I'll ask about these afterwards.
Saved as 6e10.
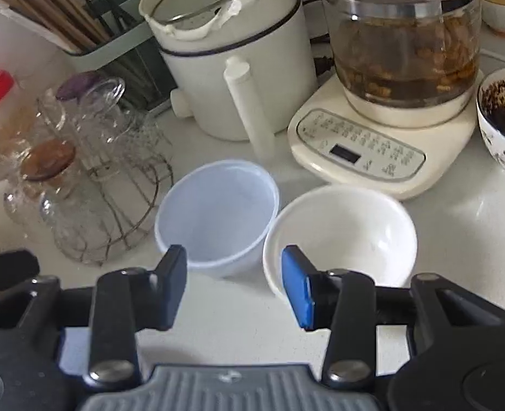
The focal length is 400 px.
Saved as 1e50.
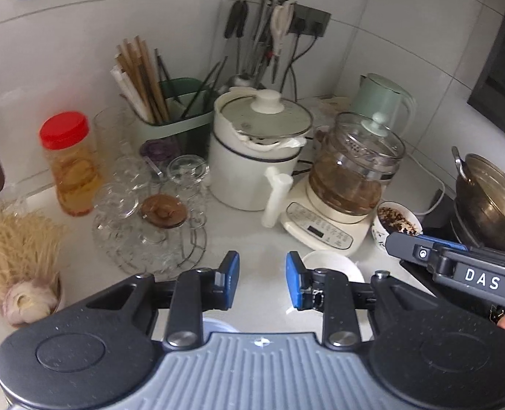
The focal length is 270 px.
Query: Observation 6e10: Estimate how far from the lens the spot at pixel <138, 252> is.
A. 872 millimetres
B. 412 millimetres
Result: B. 412 millimetres
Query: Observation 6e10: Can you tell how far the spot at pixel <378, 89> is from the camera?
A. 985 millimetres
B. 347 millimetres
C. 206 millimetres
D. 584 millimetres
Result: B. 347 millimetres
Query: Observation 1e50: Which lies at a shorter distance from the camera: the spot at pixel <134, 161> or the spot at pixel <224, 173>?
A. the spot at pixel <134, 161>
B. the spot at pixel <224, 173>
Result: A. the spot at pixel <134, 161>
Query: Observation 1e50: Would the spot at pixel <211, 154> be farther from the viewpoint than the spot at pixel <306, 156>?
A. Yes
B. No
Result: B. No
